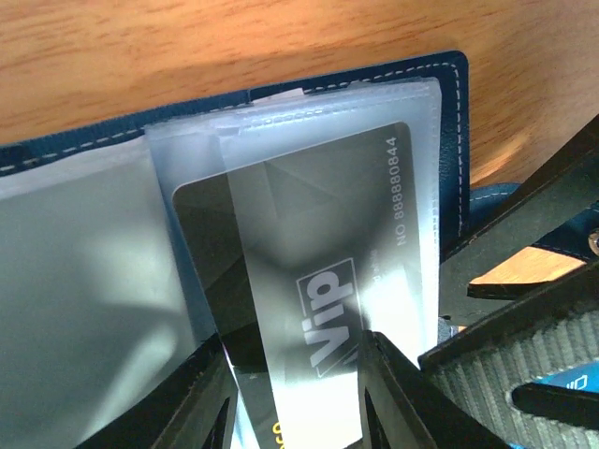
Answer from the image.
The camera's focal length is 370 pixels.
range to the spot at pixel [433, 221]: 10 cm
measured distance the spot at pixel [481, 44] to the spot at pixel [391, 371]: 9 cm
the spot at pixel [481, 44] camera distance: 10 cm
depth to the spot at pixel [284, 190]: 8 cm
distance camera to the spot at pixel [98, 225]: 7 cm
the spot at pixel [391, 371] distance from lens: 7 cm
